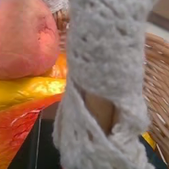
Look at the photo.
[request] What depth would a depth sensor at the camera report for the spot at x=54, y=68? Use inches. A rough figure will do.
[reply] approximately 8 inches
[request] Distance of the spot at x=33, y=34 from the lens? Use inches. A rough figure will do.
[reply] approximately 7 inches
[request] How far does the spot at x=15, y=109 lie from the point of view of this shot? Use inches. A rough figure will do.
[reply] approximately 6 inches
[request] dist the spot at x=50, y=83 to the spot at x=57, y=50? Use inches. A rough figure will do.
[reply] approximately 1 inch
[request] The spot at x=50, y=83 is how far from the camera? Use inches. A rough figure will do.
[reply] approximately 7 inches
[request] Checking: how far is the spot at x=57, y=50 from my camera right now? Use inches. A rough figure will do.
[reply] approximately 7 inches
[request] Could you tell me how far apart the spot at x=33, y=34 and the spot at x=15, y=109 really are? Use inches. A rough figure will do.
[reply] approximately 2 inches
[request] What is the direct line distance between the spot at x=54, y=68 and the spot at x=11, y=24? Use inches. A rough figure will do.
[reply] approximately 2 inches
